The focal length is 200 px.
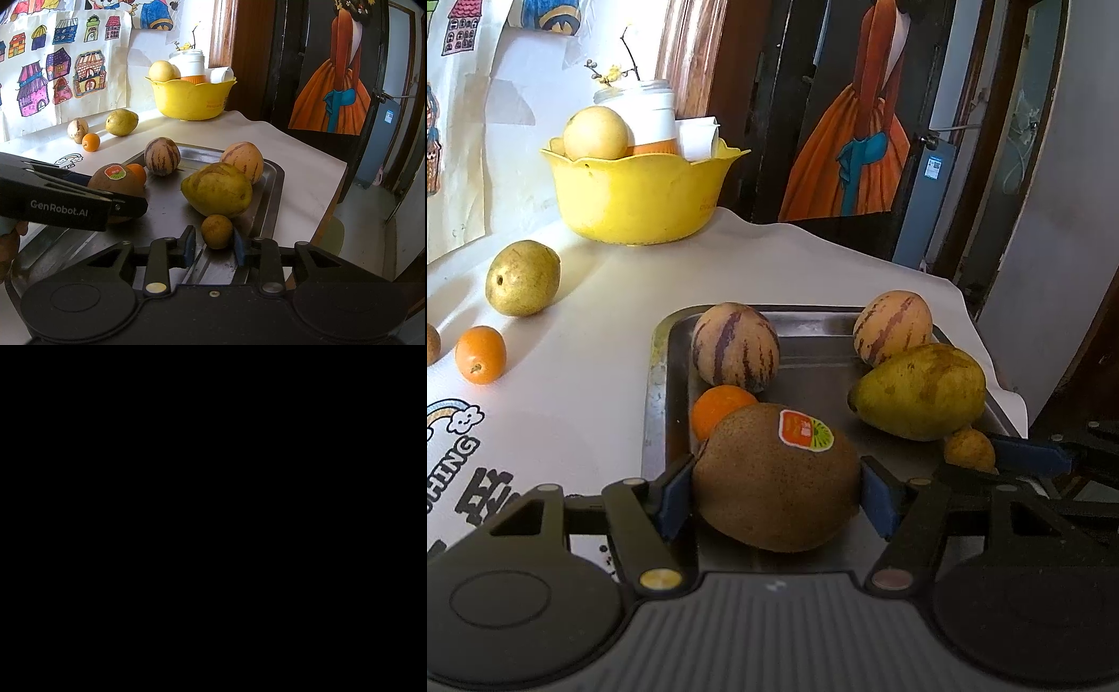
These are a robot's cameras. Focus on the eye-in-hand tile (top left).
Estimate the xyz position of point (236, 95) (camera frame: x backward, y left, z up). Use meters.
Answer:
(-0.536, -0.063, 0.256)

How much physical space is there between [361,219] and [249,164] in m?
1.410

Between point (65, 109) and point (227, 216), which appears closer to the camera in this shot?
point (227, 216)

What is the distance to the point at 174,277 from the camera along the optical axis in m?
0.137

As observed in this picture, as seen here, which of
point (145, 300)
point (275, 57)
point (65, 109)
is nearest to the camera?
point (145, 300)

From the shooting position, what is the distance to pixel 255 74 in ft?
1.810

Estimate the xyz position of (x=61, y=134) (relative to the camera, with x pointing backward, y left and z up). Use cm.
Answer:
(-33.6, 34.1, 10.9)

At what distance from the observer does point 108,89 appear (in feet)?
1.246

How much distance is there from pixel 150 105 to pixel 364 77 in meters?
1.012

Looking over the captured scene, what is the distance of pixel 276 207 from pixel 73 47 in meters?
0.475

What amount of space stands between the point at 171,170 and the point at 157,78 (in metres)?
0.230

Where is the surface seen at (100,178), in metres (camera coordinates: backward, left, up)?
(-0.160, 0.104, 0.004)

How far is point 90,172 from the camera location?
246 millimetres

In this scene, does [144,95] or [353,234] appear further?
[353,234]

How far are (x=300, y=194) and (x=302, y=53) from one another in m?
0.624

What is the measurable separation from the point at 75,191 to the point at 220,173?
111 millimetres

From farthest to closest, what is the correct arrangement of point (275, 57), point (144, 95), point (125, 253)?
1. point (275, 57)
2. point (144, 95)
3. point (125, 253)

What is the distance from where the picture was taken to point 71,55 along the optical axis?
26.7 centimetres

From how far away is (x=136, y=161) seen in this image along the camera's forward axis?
26.1cm

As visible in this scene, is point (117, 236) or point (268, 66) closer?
point (117, 236)

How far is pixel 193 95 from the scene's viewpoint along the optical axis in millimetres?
368

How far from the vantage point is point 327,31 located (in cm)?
52.0

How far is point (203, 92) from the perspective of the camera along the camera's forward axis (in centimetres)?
36.6
